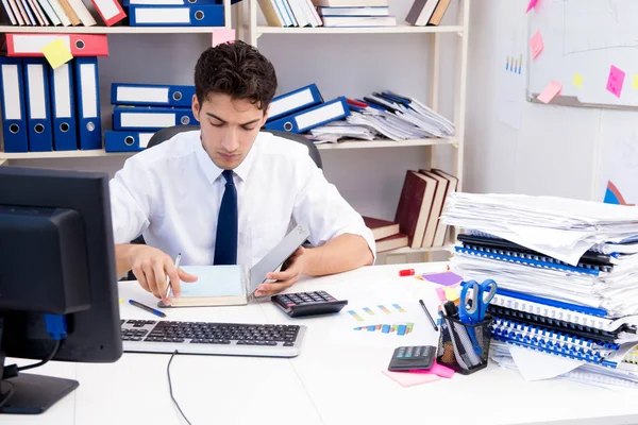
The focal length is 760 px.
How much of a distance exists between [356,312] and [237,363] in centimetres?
34

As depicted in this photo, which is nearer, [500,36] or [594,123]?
[594,123]

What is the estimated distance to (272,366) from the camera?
1.27 m

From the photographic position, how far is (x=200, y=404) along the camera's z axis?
3.69 feet

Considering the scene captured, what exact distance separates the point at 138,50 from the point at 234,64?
1.27 m

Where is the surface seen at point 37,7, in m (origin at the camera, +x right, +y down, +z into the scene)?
(-0.95, -0.69, 2.56)

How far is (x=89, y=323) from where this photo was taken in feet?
3.64

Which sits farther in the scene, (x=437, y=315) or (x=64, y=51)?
(x=64, y=51)

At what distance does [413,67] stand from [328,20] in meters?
0.59

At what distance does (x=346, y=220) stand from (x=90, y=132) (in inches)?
45.1

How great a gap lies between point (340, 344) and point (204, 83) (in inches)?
32.1

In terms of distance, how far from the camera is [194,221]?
80.5 inches

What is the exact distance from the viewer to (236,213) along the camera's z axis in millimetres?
1978

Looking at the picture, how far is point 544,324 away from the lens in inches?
50.8

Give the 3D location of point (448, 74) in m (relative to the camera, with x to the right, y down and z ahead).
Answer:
(0.56, -0.60, 3.31)

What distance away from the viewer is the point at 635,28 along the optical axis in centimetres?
217

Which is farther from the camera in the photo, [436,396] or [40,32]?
[40,32]

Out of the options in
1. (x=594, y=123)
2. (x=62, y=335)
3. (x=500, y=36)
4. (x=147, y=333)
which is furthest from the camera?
(x=500, y=36)

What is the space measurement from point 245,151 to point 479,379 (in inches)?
36.3

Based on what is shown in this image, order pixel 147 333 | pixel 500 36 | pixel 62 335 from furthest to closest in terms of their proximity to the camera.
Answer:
pixel 500 36
pixel 147 333
pixel 62 335

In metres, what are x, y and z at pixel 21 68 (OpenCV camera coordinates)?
(-1.01, -0.49, 2.57)

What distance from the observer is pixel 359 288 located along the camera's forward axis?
171 centimetres

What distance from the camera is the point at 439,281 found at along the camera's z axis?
1.77 meters
